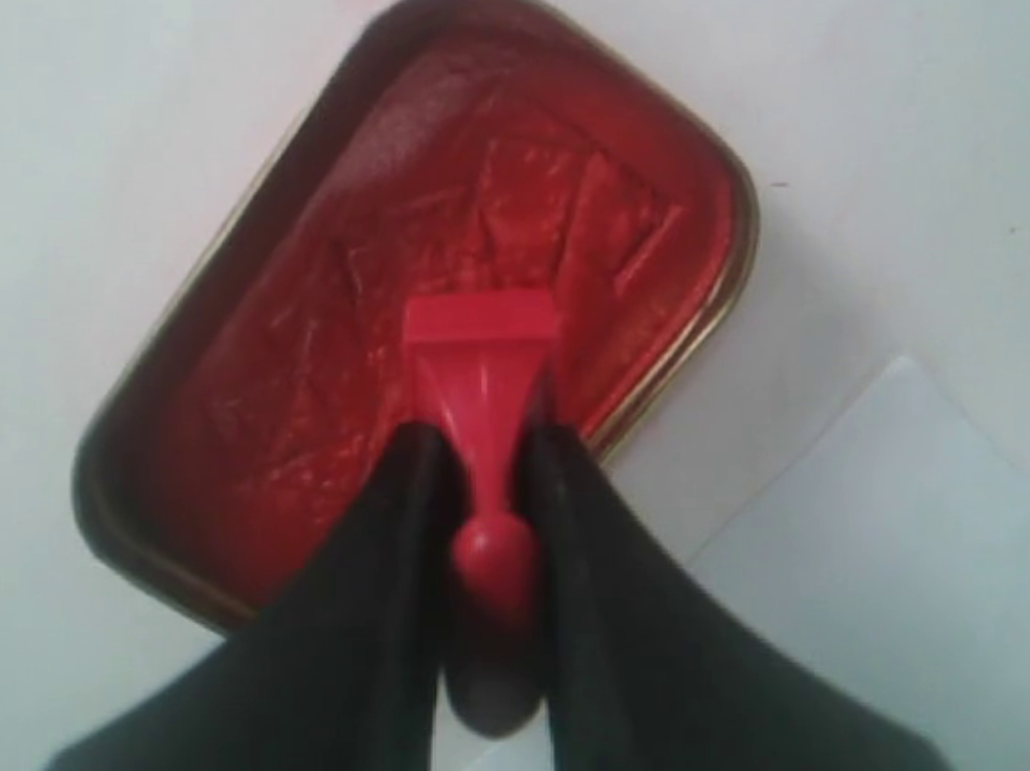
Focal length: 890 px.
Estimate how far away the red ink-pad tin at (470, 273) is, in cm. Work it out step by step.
Actual span: about 13.7 cm
Edges: (215, 624), (623, 64)
Apparent span = sqrt((623 - 215)^2 + (624 - 64)^2) = 693 px
Distance = focal length * actual span / apparent span = 890 * 13.7 / 693 = 17.6 cm
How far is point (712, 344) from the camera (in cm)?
18.7
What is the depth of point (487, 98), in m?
0.163
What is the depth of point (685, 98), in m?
0.174
